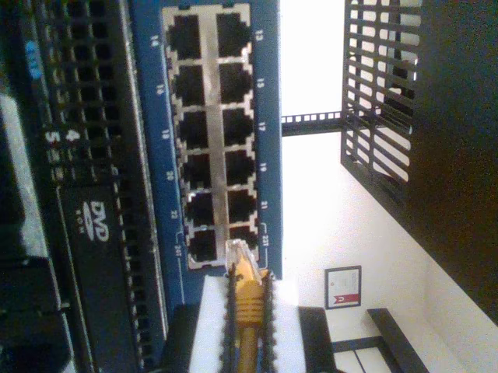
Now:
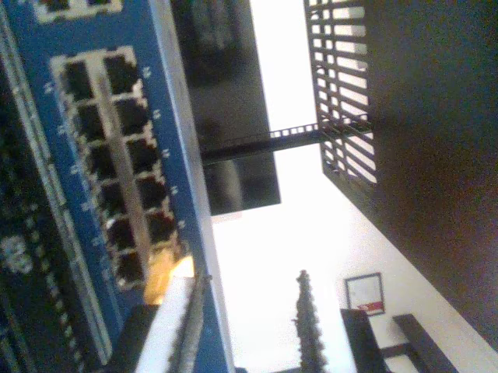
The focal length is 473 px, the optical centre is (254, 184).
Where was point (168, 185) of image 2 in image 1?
[258, 161]
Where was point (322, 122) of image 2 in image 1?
[347, 110]
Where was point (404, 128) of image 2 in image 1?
[454, 127]
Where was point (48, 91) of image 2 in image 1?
[154, 45]
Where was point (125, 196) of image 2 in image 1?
[212, 168]
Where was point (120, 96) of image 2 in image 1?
[227, 59]
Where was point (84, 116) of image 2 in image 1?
[185, 77]
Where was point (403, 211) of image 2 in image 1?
[437, 211]
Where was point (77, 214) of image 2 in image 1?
[160, 182]
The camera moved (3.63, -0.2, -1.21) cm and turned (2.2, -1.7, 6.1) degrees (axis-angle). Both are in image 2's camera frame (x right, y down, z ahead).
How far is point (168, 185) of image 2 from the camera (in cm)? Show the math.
Same point in image 1: (258, 161)
Lens distortion: small
With the camera's turn undone = (258, 161) rotated by (-2.2, 1.7, -6.1) degrees = (271, 178)
Disparity in x = 271 - 168 = 103 px
Pixels from centre = 271 - 254 = 17 px
Depth = (focal length × move right - pixels from centre × move ahead) / disparity = (473 × 3.63 - 17 × (-1.21)) / 103 = (1716.99 - (-20.57)) / 103 = 1737.56 / 103 = 16.9 cm
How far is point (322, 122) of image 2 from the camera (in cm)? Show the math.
Same point in image 1: (347, 110)
Lens distortion: small
With the camera's turn undone = (347, 110) rotated by (-2.2, 1.7, -6.1) degrees = (354, 118)
Disparity in x = 354 - 322 = 32 px
Pixels from centre = 354 - 254 = 100 px
Depth = (focal length × move right - pixels from centre × move ahead) / disparity = (473 × 3.63 - 100 × (-1.21)) / 32 = (1716.99 - (-121)) / 32 = 1837.99 / 32 = 57.4 cm
